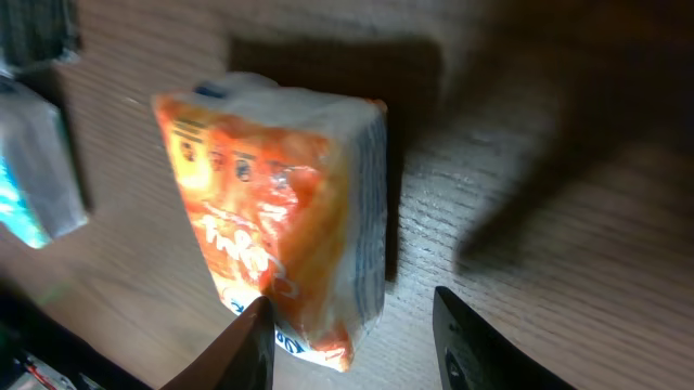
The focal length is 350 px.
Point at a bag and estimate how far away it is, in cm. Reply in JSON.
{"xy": [275, 147], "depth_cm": 6.7}
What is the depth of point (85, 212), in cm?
17.9
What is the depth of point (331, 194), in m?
0.069
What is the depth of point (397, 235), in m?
0.102
